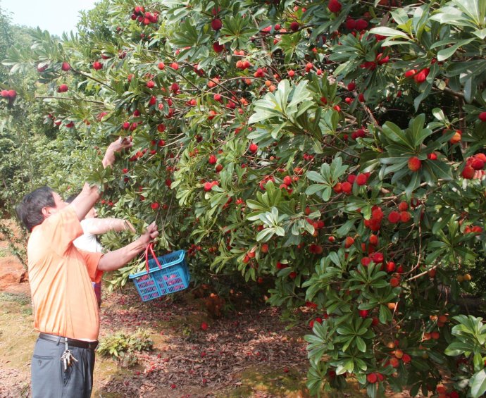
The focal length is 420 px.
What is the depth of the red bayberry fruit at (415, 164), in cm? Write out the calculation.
Edges: (414, 156), (414, 171)
Physical size: about 5.4 cm
Size in the image = 171 - 156 = 15 px
Distance = focal length * physical size / size in the image = 420 * 5.4 / 15 = 151.2 cm
